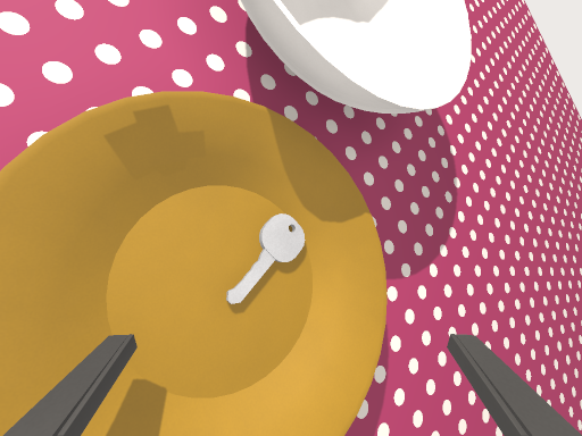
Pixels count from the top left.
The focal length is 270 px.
what in-plane offset gets the end effector aligned with the key in the wrist cam view
In cm, please. Count left and up as positive.

0.9, 0.8

Specify the displacement of the fingertips to the plate at (x=168, y=261), resolved along the gripper's left-right, up-down and forward-back axes. In cm, please. Use signs: + is left and up and forward.

4.9, 1.3, 2.7

What is the projected distance from the fingertips to pixel (x=276, y=159) along the approach direction, in cm?

6.6

